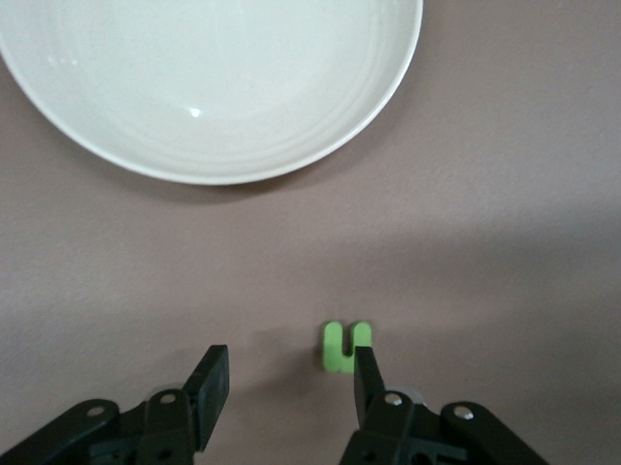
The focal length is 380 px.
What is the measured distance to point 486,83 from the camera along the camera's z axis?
20.8 cm

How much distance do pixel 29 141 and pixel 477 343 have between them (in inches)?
9.76

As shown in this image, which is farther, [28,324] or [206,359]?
[28,324]

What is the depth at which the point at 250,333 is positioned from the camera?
7.30 inches

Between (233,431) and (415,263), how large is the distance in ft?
0.41

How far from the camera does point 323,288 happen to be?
191 mm

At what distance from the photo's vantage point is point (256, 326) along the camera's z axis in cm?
18.6

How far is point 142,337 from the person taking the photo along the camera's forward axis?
7.10 inches

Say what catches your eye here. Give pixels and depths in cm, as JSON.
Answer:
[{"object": "cream plate", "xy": [210, 87], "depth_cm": 19.0}]

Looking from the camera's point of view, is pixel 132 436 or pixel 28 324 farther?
pixel 28 324

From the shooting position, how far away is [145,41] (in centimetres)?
18.8

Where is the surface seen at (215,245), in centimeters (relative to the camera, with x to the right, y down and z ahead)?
(-4.9, 0.4, 18.7)

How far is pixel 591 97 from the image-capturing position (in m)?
0.21

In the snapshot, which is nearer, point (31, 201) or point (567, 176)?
point (31, 201)

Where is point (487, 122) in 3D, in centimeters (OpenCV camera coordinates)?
(9.6, -6.3, 20.7)

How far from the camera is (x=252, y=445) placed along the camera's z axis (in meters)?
0.18

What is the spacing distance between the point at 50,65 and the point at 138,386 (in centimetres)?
15.4

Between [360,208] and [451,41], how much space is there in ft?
0.36
